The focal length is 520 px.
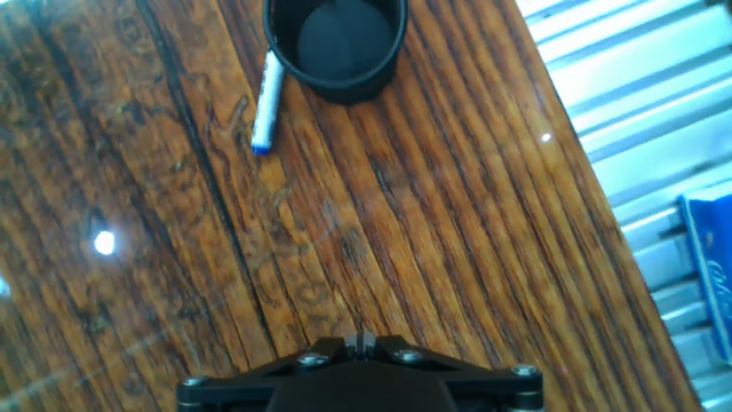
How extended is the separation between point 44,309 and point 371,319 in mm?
272

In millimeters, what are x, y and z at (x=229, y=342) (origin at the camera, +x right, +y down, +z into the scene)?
(-116, 117, 429)

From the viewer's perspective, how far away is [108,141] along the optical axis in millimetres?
424

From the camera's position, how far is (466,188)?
418 mm

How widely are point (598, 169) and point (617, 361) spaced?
15.6cm

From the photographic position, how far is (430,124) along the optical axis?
1.369 feet

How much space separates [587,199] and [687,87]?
11.9cm

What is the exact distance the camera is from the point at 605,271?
419 millimetres

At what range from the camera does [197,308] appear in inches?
16.87

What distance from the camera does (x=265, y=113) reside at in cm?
40.5

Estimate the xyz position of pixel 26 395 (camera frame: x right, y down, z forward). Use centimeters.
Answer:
(-28.9, 16.4, 43.5)

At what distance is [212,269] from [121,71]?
0.578 feet

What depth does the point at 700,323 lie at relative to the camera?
42.1 cm

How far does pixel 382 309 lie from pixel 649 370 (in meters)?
0.22

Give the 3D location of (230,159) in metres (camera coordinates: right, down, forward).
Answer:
(-0.114, -0.034, 0.422)

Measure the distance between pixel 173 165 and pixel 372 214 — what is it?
16.8 cm

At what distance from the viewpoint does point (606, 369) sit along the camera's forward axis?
0.42m

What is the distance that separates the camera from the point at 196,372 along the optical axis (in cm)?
43.0
